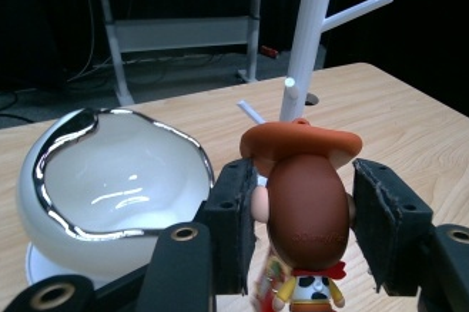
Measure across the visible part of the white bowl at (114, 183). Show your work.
True size ≈ 13.0 cm
Opposite edges: (41, 252), (166, 127)
Size in the image = √((166 - 41)² + (252 - 127)²) = 177 px
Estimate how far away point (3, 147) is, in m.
0.359
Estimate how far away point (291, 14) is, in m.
2.409
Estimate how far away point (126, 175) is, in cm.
28.3
